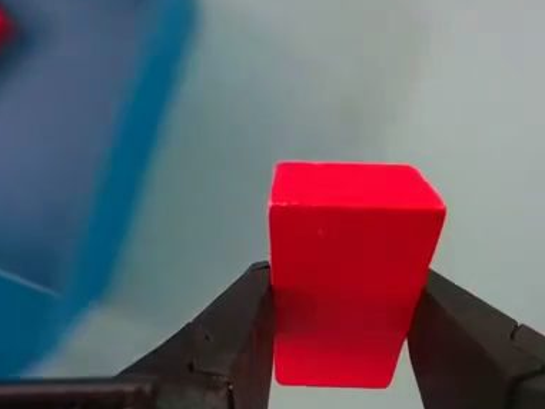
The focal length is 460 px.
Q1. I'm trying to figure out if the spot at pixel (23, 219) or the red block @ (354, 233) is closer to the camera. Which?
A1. The closer one is the red block @ (354, 233).

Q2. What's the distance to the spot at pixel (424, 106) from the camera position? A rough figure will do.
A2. About 0.21 metres from the camera.

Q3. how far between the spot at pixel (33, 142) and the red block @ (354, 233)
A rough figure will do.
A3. The distance is about 0.20 metres.

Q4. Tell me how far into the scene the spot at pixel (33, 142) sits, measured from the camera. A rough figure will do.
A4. About 0.23 metres from the camera.

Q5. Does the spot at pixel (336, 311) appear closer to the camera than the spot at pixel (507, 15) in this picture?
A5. yes

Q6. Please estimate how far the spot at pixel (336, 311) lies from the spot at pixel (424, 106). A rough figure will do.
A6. approx 0.15 metres

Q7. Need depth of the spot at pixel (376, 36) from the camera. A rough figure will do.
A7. Its depth is about 0.21 metres.

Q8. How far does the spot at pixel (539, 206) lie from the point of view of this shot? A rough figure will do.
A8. Close to 0.22 metres.

